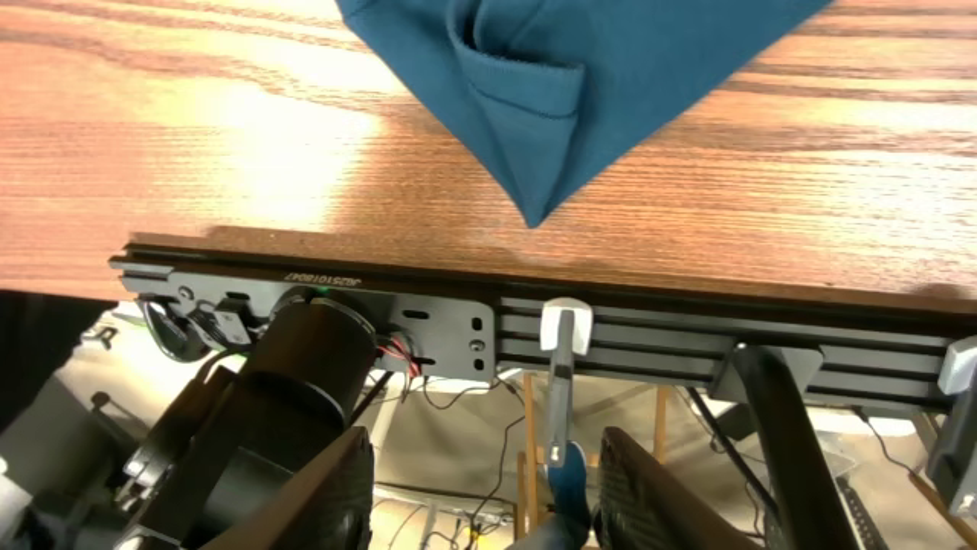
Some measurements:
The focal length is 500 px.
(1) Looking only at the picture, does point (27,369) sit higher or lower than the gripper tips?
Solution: higher
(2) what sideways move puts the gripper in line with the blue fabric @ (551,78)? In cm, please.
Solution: 2.3 to the right
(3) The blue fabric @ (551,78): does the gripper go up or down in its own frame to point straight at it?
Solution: up
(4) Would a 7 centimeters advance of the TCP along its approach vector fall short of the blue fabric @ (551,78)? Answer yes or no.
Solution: yes
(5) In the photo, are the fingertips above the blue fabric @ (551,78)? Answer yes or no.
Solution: no
